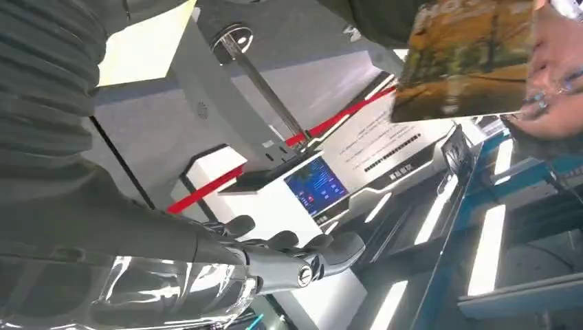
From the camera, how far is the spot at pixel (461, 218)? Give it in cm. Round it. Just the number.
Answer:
364
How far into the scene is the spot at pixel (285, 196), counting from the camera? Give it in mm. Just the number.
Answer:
3986
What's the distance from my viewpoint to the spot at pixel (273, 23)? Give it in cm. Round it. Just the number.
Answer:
232
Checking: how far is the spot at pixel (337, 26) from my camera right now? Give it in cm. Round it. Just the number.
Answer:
314
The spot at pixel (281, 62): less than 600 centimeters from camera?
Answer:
yes
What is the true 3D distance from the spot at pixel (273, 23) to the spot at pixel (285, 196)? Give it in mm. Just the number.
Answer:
2254
